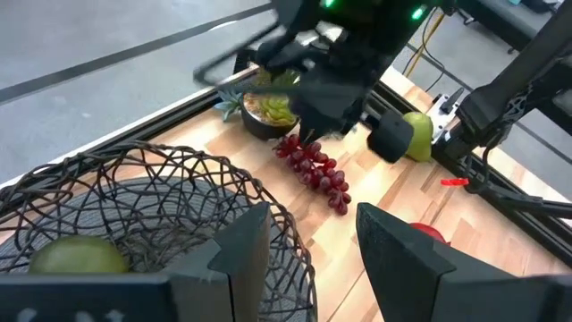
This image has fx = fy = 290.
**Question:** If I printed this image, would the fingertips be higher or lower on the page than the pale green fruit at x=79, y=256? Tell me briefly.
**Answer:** The fingertips are higher in the image.

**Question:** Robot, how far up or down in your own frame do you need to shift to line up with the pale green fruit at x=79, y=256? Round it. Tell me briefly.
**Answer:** Looks like 12 cm down.

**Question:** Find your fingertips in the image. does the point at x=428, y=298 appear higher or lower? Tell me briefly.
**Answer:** In the image, the point at x=428, y=298 appears lower than the fingertips.

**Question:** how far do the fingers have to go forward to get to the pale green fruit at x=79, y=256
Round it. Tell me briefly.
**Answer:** Still 13 cm.

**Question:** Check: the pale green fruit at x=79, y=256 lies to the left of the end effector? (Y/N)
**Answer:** Y

